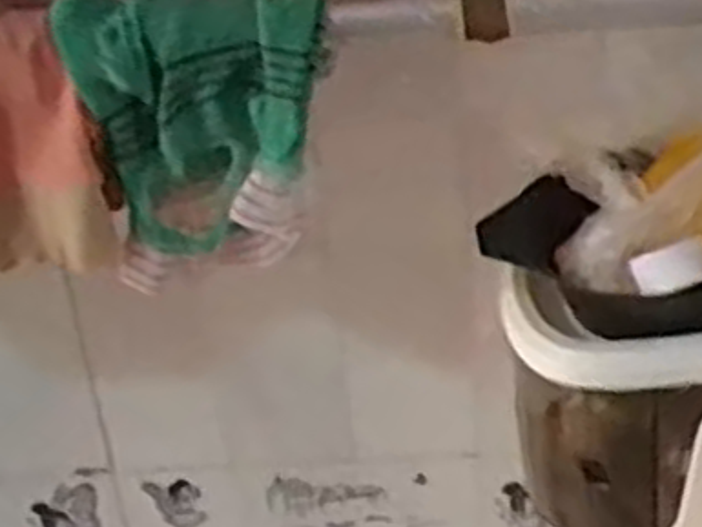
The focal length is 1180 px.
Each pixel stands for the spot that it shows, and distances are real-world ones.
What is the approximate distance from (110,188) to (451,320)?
249mm

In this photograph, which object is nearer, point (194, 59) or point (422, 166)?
point (194, 59)

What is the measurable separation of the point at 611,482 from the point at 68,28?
0.31m

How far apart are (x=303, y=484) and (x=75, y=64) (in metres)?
0.36

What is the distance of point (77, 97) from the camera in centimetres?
44.5

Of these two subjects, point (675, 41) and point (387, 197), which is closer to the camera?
point (675, 41)

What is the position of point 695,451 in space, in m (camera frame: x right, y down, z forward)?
(0.152, 0.083, 0.517)

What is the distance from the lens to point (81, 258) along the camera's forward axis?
0.47m

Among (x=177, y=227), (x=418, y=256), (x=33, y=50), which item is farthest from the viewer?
(x=418, y=256)

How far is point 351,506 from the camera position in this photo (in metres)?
0.73

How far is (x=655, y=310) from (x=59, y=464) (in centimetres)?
38.0

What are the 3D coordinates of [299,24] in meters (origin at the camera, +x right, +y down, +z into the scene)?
(-0.018, -0.087, 0.432)

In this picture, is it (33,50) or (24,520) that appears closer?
(33,50)

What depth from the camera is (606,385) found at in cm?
50.6

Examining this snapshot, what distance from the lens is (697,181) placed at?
0.50 meters

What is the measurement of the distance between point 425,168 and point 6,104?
0.702 feet

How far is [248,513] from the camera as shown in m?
0.73

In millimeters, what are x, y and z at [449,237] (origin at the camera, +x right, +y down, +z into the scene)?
(52, -13, 622)

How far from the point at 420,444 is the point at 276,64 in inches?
13.08

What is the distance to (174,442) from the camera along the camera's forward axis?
0.70 metres

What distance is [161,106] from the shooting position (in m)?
0.45

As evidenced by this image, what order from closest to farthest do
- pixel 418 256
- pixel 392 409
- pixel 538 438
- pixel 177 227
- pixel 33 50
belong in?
1. pixel 33 50
2. pixel 177 227
3. pixel 538 438
4. pixel 418 256
5. pixel 392 409

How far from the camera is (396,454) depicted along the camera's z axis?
0.71m
